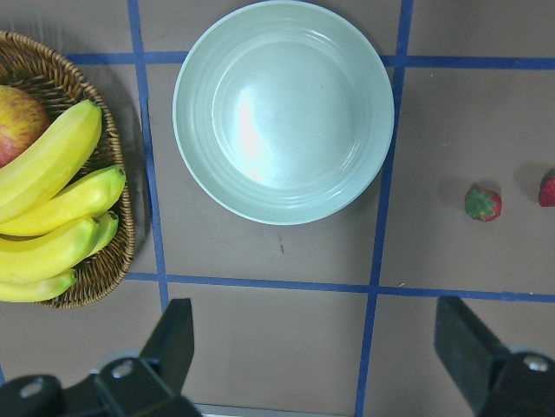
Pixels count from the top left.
Where does the strawberry near <482, 203> sit laterally compared with the fingertips? -> Approximately 166 mm to the right.
Please estimate how far the strawberry near <482, 203> lies ahead of the gripper tips along its pointing axis. -> Estimated 222 mm.
